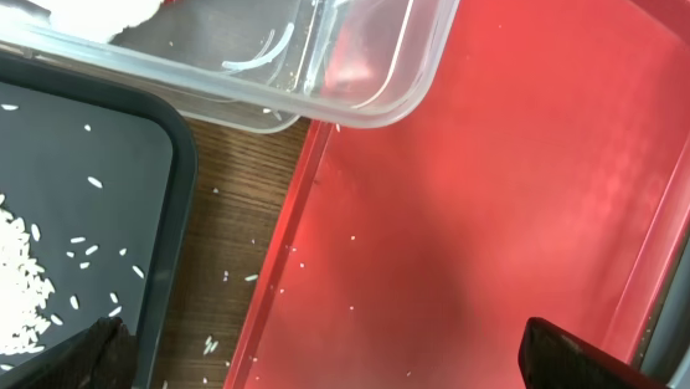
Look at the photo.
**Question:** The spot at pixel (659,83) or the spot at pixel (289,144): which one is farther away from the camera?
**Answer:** The spot at pixel (659,83).

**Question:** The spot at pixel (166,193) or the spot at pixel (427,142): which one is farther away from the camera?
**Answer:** The spot at pixel (427,142).

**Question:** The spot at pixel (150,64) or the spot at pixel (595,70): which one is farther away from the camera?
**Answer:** The spot at pixel (595,70).

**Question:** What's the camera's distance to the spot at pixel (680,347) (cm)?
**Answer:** 31.9 cm.

